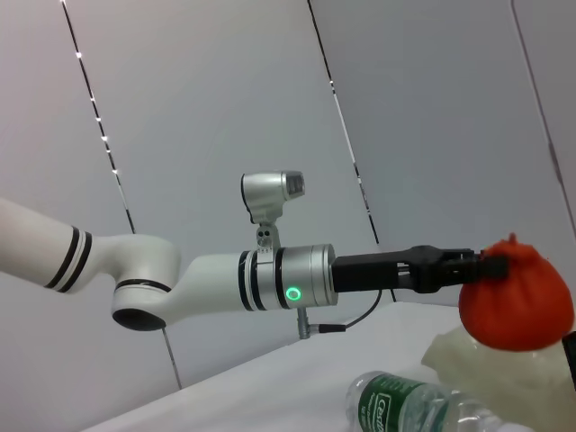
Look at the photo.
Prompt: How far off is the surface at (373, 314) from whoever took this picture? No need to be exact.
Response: About 0.95 metres.

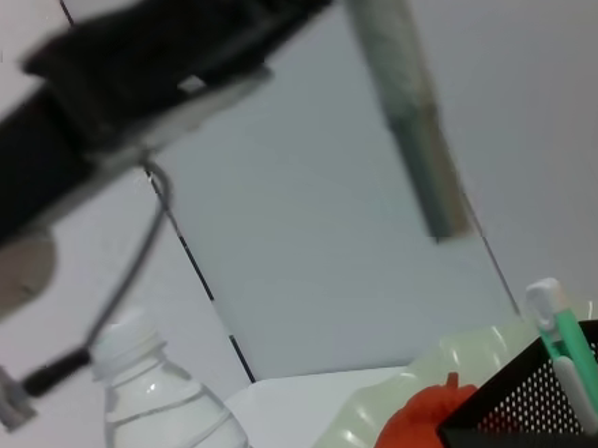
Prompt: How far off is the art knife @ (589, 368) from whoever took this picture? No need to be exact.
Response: About 0.28 metres.

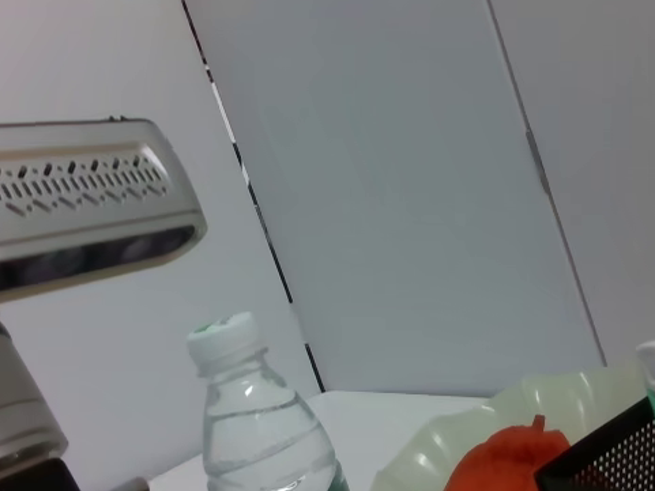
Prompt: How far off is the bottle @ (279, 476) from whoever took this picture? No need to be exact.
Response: About 0.35 metres.

